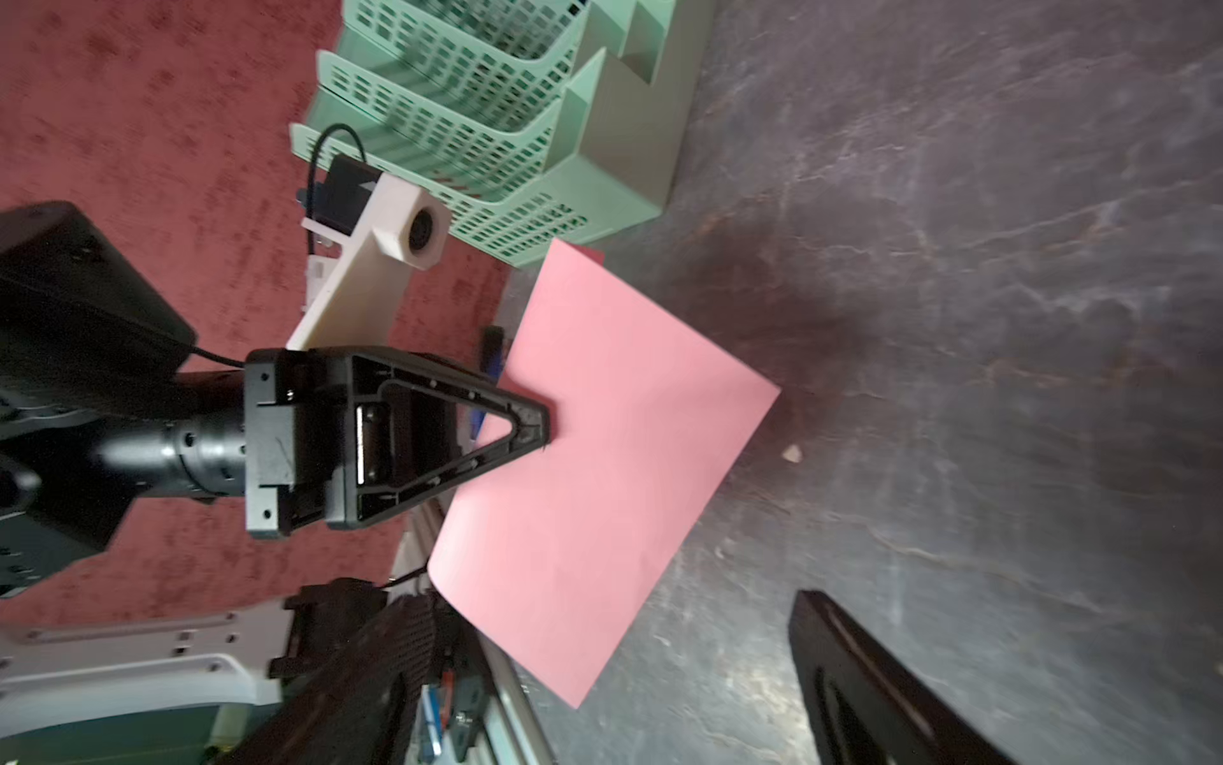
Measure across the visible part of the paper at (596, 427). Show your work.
Physical size ≈ 15.0 cm
Edges: (472, 623), (668, 314)
Size in the image = √((668 - 472)² + (623 - 314)²) = 366 px
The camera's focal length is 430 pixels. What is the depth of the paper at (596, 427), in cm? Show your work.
Distance from the camera = focal length · physical size / size in the image = 430 · 15.0 / 366 = 17.6 cm
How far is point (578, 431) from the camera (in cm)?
18.0
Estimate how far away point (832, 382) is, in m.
0.207
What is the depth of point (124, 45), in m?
0.476
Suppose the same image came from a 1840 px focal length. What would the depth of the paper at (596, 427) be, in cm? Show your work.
Distance from the camera = focal length · physical size / size in the image = 1840 · 15.0 / 366 = 75.4 cm
